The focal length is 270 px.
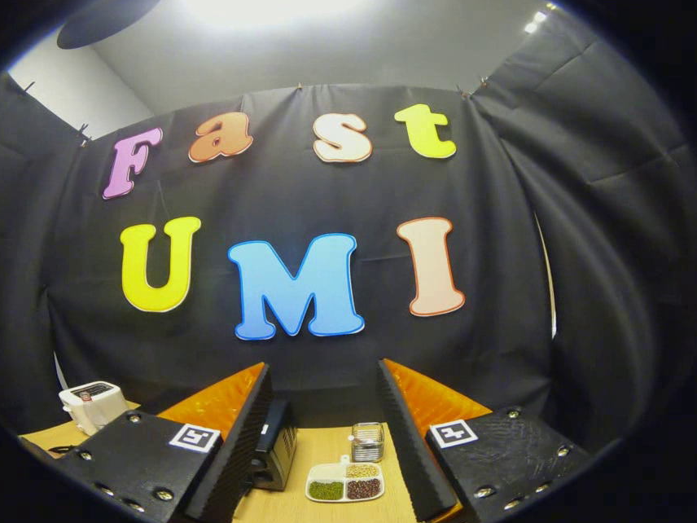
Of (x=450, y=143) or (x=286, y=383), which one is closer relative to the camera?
(x=286, y=383)

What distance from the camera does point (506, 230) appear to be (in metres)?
0.666

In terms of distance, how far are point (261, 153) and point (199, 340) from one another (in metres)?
0.650

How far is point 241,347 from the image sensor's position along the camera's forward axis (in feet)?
2.002

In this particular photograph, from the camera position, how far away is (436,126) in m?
0.763

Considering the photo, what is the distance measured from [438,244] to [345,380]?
47.7cm

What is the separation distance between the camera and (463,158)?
2.437ft

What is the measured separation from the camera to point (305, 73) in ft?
4.475

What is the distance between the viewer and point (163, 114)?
691 millimetres

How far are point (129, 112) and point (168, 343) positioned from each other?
2206 mm

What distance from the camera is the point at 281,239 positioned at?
2.161 feet

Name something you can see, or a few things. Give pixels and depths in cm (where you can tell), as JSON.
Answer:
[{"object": "small glass jar", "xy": [368, 441]}, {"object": "oven", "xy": [276, 451], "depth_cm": 33.8}]

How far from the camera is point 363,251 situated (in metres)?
0.675

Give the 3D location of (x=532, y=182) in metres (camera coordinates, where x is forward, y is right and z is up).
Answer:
(0.627, 0.589, 0.272)

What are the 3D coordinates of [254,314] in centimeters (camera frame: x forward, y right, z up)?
(62.5, -23.9, -15.8)

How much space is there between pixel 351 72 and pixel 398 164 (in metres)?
1.317

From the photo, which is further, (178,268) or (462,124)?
(462,124)
